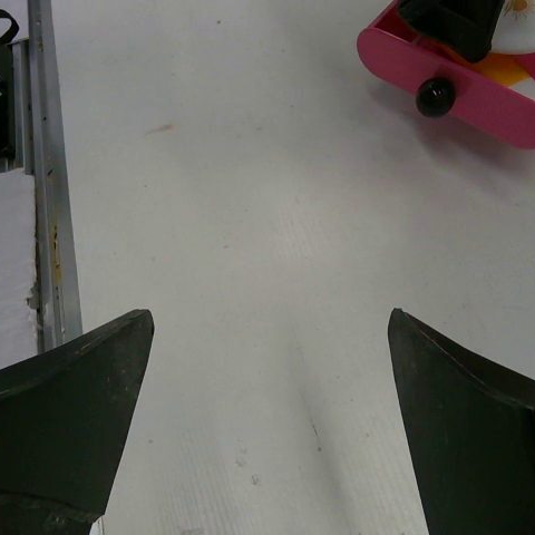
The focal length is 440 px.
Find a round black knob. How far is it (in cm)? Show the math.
Position in the image: (437, 91)
Endpoints: (417, 98), (455, 98)
Apparent span = 455 - 417 = 38 px
Physical span ≈ 2.9 cm
Depth = focal length * physical span / apparent span = 440 * 2.9 / 38 = 33.6 cm
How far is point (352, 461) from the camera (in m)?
0.296
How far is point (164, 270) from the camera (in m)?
0.381
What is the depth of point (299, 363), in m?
0.332
